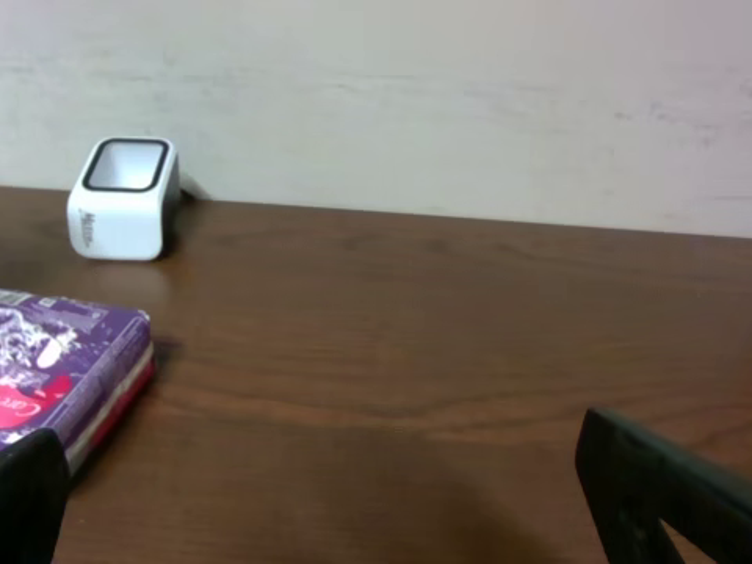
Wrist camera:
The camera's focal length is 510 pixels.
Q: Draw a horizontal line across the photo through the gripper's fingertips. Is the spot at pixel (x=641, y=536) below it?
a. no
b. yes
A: b
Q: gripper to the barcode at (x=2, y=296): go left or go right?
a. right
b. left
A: b
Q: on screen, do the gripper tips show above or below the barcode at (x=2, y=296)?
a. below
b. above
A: a
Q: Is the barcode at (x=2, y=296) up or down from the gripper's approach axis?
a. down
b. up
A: a
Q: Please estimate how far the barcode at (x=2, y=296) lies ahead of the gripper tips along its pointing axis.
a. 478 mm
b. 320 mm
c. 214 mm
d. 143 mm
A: c
